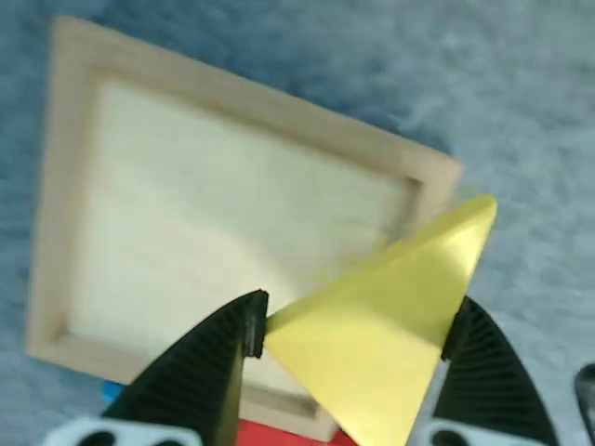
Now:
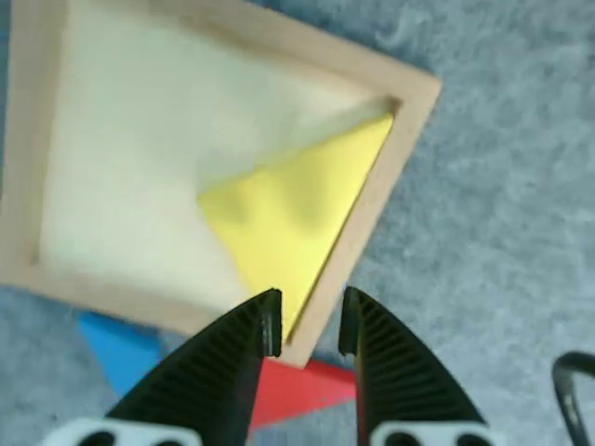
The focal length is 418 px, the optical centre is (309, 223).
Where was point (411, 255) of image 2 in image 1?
hidden
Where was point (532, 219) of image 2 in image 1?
[553, 289]
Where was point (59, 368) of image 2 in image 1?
hidden
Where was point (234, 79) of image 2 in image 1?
[258, 161]
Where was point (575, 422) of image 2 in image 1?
out of view
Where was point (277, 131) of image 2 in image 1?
[298, 208]
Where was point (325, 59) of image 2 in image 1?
[346, 146]
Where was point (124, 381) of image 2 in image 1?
out of view
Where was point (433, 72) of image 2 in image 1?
[451, 153]
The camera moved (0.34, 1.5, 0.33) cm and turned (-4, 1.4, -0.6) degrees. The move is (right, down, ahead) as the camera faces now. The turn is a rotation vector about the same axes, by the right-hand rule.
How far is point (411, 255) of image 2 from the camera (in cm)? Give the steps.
Match in image 1: hidden, so can't triangulate
Estimated depth ≈ 15.6 cm
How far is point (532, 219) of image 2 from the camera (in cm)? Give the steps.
Match in image 1: (553, 289)
Lens distortion: small
With the camera's turn undone = (553, 289) rotated by (4, -1.4, 0.6) degrees = (537, 261)
Disparity in y = 261 - 219 = 42 px
Pixels from centre = 261 - 223 = 38 px
Depth = (focal length × move down - pixels from centre × move ahead) / disparity = (418 × 1.5 - 38 × 0.33) / 42 = (627 - 12.54) / 42 = 614.46 / 42 = 14.6 cm
